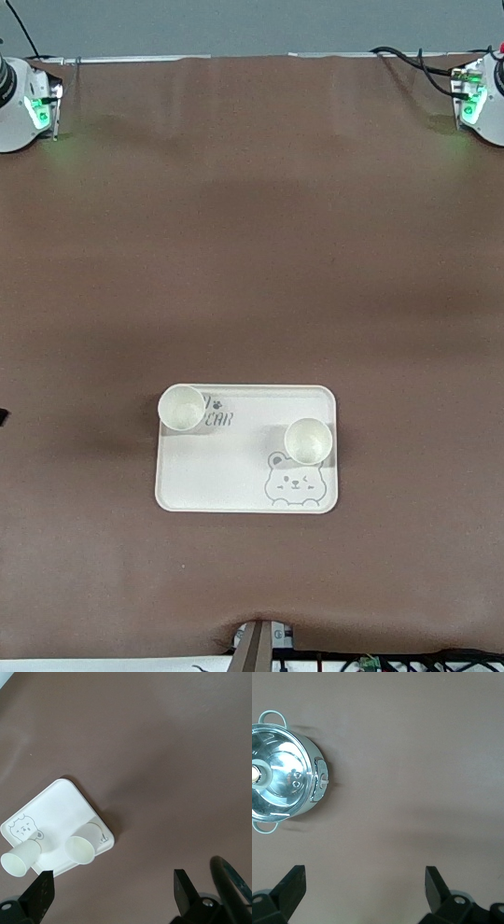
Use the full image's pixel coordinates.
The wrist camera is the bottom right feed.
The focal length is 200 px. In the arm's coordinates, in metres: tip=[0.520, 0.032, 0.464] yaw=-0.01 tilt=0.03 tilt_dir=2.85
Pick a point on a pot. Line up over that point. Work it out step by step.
Pot: pixel (269, 780)
Spot straight below the gripper: (379, 808)
Gap right in the picture ≈ -0.249 m
Gap up in the picture ≈ 0.090 m
Picture right, in the arm's axes = (cos(yaw), sin(yaw)) = (cos(-0.01), sin(-0.01)) = (1.000, -0.010)
Picture up, in the arm's axes = (-sin(yaw), cos(yaw)) = (0.010, 1.000)
Move = gap right × picture right + gap up × picture up = -0.249 × (1.000, -0.010) + 0.090 × (0.010, 1.000) = (-0.248, 0.092) m
Goal = tip + move = (0.520, 0.032) + (-0.248, 0.092) = (0.272, 0.124) m
Length of the move = √((-0.248)² + 0.092²) = 0.265 m
Lined up already (within 0.02 m)? 0.265 ≥ 0.02, so no
